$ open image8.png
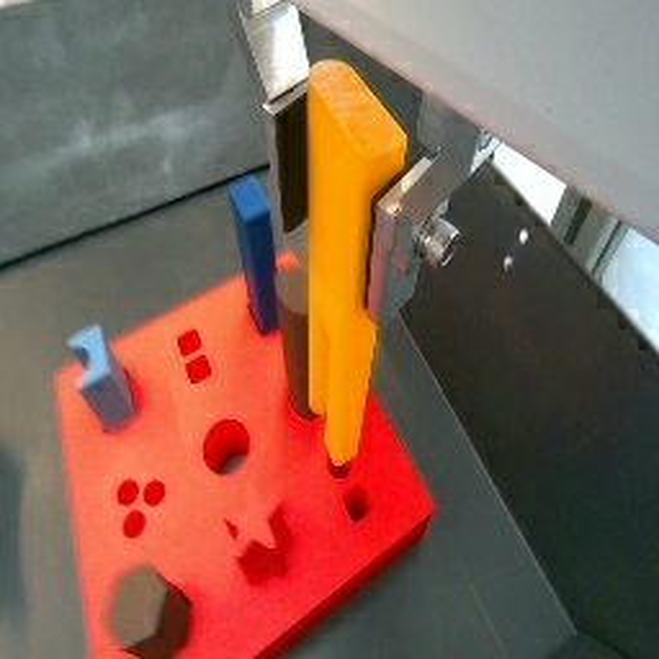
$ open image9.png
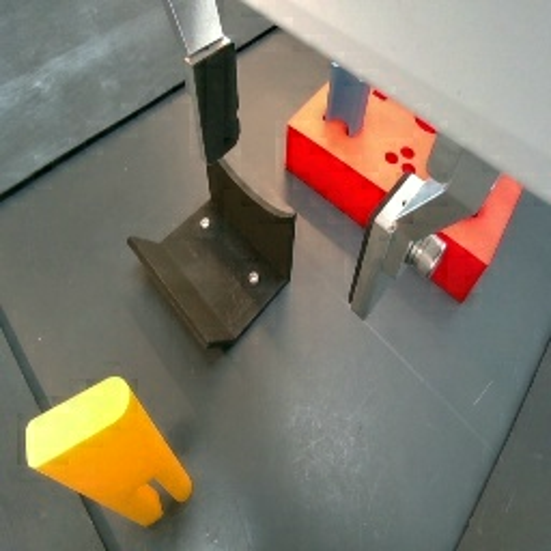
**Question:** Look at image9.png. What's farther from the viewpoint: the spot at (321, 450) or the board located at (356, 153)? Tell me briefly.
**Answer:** My answer is the board located at (356, 153).

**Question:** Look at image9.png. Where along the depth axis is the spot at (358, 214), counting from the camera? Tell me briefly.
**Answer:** 0.372 m from the camera.

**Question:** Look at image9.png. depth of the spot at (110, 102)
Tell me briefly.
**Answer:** 0.438 m, roughly.

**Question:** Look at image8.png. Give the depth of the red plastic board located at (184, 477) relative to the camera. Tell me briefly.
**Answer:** Roughly 0.298 m.

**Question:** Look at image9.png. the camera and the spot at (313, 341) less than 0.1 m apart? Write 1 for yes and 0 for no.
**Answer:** 0

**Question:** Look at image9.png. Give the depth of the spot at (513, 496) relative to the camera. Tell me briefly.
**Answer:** The camera is 0.240 m from the spot at (513, 496).

